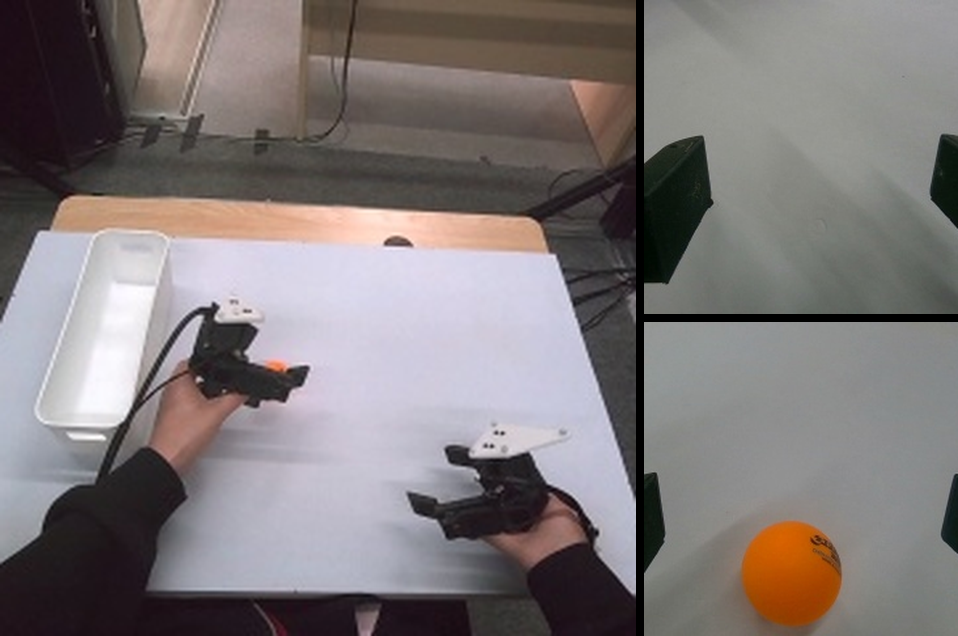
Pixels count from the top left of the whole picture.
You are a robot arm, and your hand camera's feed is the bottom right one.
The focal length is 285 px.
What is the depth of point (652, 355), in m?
0.203
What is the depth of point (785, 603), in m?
0.103
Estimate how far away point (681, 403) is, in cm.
18.3
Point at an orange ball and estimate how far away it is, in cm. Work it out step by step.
Pixel: (792, 574)
Endpoints: (741, 573), (841, 573)
Size in the image = 841 - 741 = 100 px
Actual size ≈ 3.8 cm
Distance = focal length * actual size / size in the image = 285 * 3.8 / 100 = 10.8 cm
